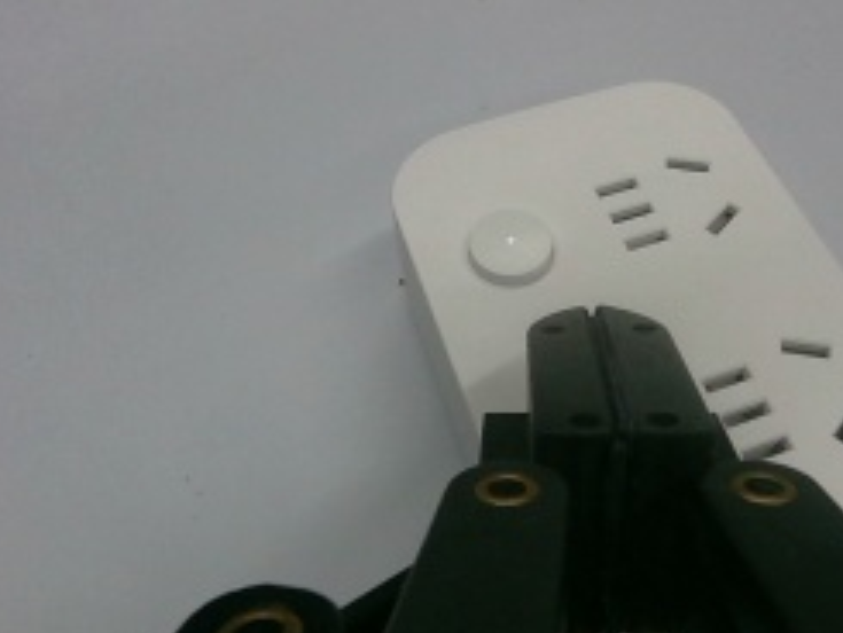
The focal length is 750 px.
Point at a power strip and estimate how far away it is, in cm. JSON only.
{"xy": [603, 197], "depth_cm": 13.6}
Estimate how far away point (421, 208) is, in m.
0.134
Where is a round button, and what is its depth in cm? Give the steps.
Location: (507, 245)
Opposite edges: (469, 247), (552, 247)
Size in pixels = 552 − 469 = 83 px
Physical size ≈ 1.4 cm
Depth = focal length × physical size / size in pixels = 750 × 1.4 / 83 = 12.7 cm
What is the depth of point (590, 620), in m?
0.085
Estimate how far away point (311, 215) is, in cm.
17.4
